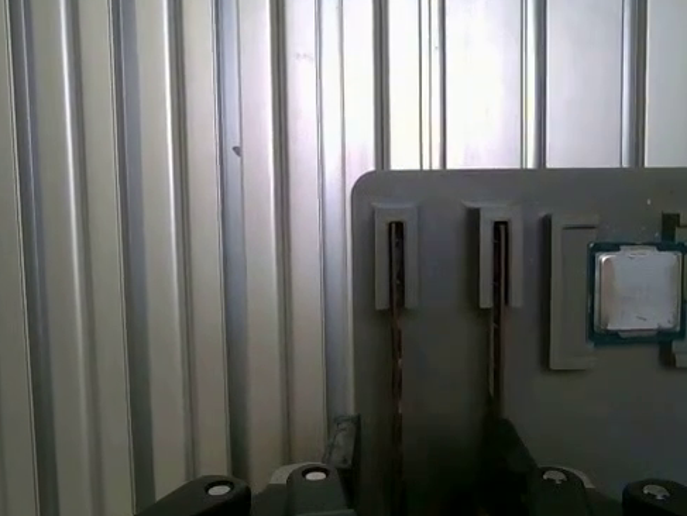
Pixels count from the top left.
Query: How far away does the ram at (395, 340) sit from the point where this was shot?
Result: Maybe 20.8 centimetres.
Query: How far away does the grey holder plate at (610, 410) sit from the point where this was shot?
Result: Maybe 20.9 centimetres.
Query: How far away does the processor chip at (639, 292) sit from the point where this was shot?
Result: Maybe 19.4 centimetres.
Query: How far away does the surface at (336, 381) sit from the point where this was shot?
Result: Maybe 22.3 centimetres.
